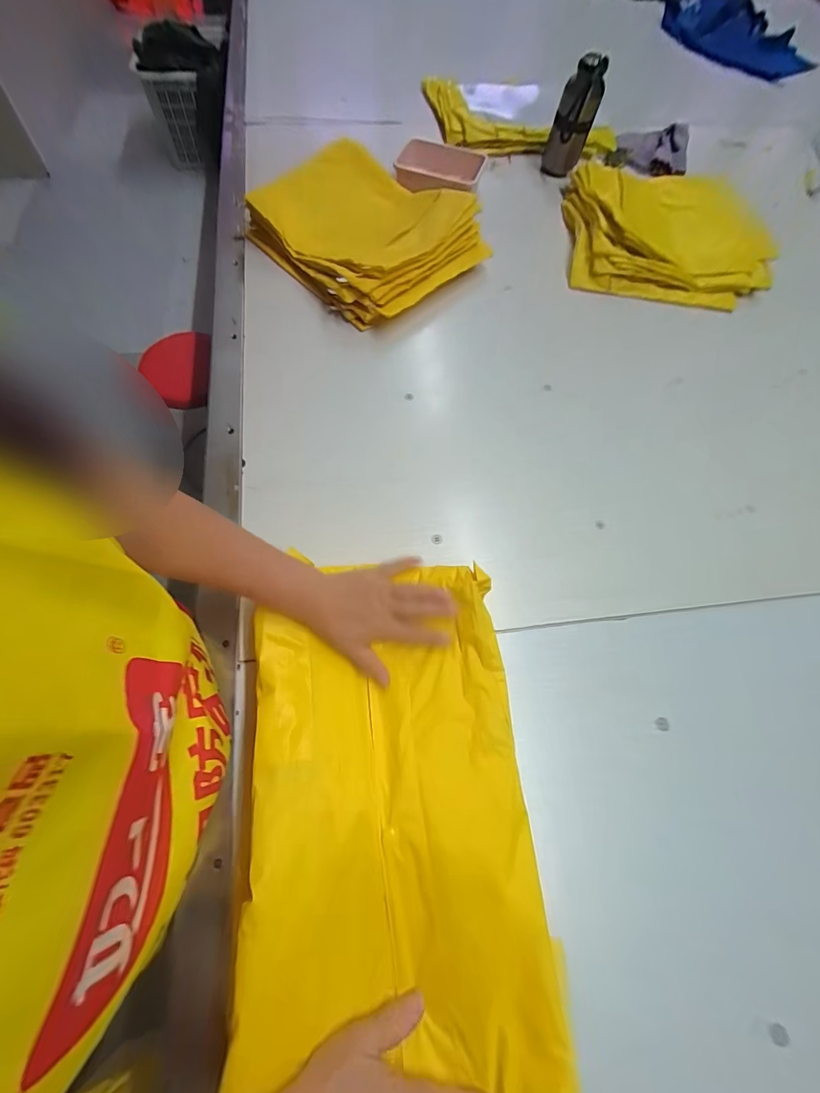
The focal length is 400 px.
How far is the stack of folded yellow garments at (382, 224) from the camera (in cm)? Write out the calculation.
Edges: (309, 291), (474, 193)
Real span ≈ 33.9 cm
Apparent span = √((474 - 309)² + (291 - 193)²) = 192 px
Depth = focal length × real span / apparent span = 400 × 33.9 / 192 = 70.6 cm
